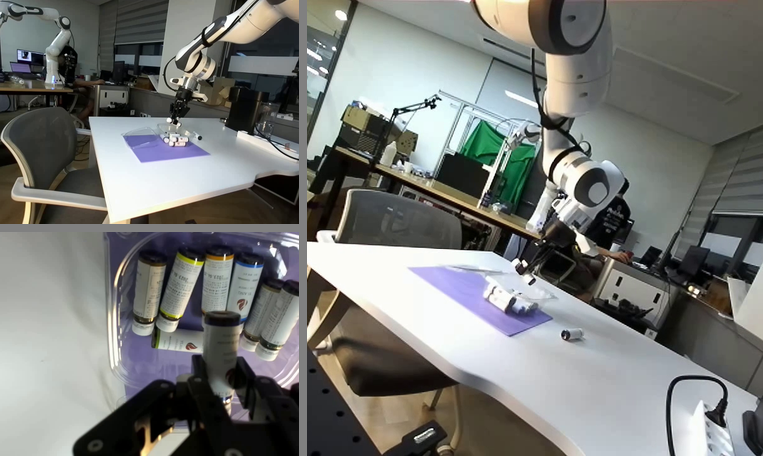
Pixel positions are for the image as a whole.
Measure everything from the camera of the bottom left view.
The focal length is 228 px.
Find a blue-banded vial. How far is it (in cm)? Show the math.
Location: (245, 286)
Edges: (230, 286), (255, 292)
Size in the image = sqrt((255 - 230)^2 + (292 - 286)^2) = 26 px
Actual size: about 2.4 cm
Distance = focal length * actual size / size in the image = 228 * 2.4 / 26 = 21.0 cm
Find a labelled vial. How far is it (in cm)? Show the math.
Location: (221, 350)
Edges: (202, 353), (236, 354)
Size in the image = sqrt((236 - 202)^2 + (354 - 353)^2) = 34 px
Actual size: about 2.3 cm
Distance = focal length * actual size / size in the image = 228 * 2.3 / 34 = 15.4 cm
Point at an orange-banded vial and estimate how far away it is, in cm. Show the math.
Location: (218, 282)
Edges: (203, 279), (229, 283)
Size in the image = sqrt((229 - 203)^2 + (283 - 279)^2) = 26 px
Actual size: about 2.4 cm
Distance = focal length * actual size / size in the image = 228 * 2.4 / 26 = 21.0 cm
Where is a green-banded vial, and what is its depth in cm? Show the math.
Location: (180, 340)
Edges: (177, 350), (178, 329)
Size in the image = sqrt((178 - 177)^2 + (350 - 329)^2) = 21 px
Actual size: about 2.3 cm
Distance = focal length * actual size / size in the image = 228 * 2.3 / 21 = 25.0 cm
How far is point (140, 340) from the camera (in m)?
0.258
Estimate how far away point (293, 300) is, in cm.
18.9
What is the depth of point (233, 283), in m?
0.207
